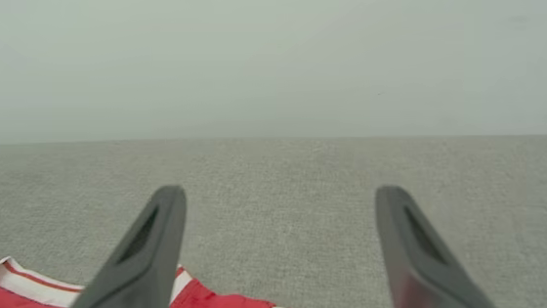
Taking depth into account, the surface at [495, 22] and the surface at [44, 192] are 537 mm apart.
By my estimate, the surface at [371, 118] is 662 mm from the camera.
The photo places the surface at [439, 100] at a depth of 632 mm.
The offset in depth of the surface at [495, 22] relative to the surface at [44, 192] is 135 mm.
